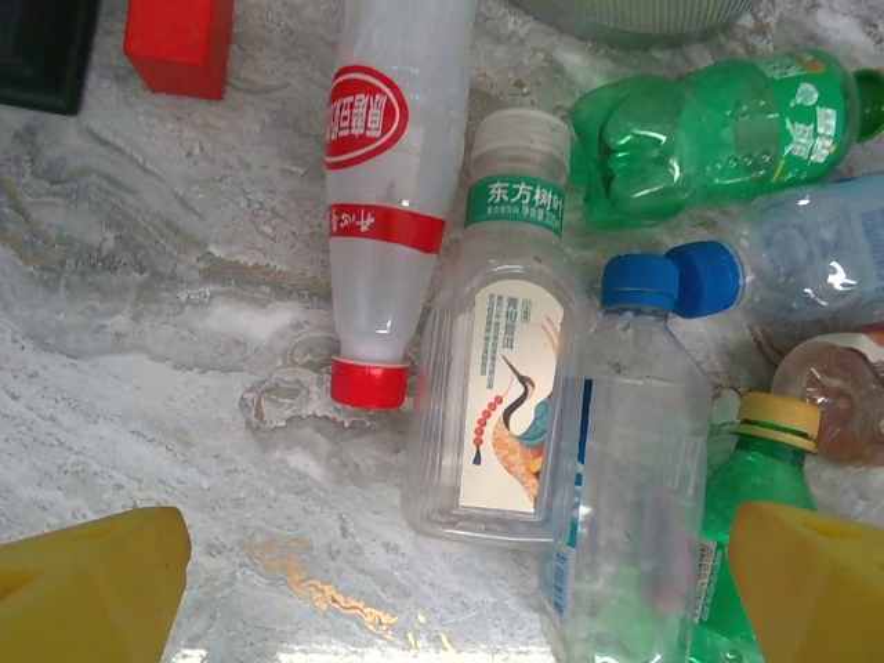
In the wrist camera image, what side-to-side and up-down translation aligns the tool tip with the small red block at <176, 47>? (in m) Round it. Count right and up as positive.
(-0.11, +0.08)
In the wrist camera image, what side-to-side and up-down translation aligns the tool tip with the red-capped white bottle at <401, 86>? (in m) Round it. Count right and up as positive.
(-0.02, +0.07)
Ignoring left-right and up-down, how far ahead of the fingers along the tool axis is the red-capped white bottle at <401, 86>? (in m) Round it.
0.14
